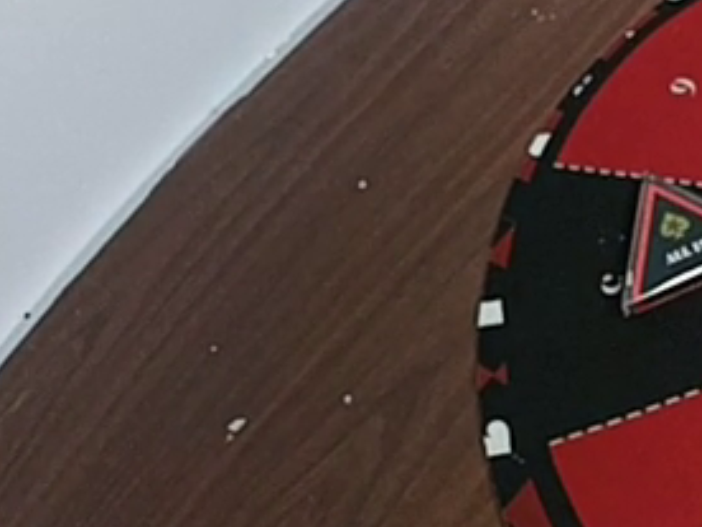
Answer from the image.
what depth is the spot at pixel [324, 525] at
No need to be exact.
approximately 13 in
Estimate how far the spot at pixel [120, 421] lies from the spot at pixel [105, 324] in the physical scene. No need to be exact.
approximately 3 in
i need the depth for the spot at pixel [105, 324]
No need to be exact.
approximately 18 in
